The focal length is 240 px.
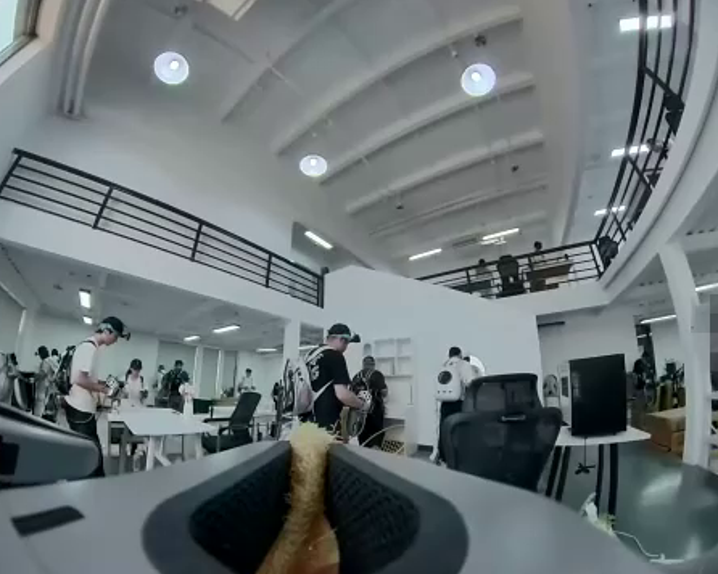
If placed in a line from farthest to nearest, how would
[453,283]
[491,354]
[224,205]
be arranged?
1. [453,283]
2. [224,205]
3. [491,354]

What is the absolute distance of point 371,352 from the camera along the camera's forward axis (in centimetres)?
415.4

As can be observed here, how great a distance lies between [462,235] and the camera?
6.206 meters

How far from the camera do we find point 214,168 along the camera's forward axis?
3.768 meters

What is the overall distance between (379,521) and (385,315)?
168.64 inches

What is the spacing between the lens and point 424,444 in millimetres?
3177

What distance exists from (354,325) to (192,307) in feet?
9.716

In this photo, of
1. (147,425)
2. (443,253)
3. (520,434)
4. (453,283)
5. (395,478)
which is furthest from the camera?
(443,253)

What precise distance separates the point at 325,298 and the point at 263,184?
2742 millimetres

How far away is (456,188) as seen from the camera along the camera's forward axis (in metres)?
5.771

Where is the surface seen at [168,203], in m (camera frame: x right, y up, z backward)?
(-2.814, 1.395, -2.952)

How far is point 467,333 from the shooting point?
11.770ft

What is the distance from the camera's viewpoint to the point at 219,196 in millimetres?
3758

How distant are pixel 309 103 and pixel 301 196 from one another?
80.01 inches

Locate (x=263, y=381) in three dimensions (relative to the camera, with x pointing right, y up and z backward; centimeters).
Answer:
(-248.9, -249.4, -570.2)

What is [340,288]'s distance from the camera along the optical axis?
5.045 meters

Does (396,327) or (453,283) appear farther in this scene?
(453,283)

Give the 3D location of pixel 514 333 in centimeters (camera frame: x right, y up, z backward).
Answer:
(227.4, -60.7, -329.3)

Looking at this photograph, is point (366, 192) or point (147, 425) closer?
point (147, 425)

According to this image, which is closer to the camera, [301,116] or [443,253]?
[301,116]

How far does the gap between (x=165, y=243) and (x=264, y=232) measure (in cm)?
194.1

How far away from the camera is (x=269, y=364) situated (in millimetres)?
5883

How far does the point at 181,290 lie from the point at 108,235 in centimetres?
125.3
